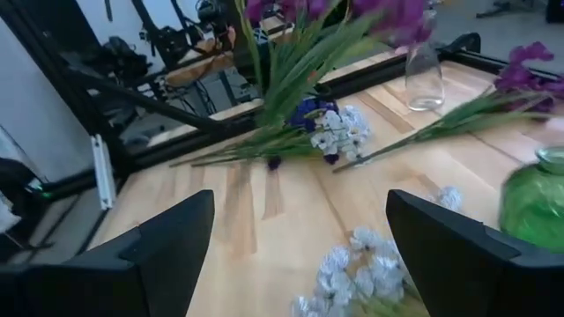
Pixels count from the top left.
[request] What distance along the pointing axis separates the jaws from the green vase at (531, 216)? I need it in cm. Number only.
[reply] 9.7
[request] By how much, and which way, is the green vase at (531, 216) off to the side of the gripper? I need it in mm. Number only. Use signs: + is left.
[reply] -188
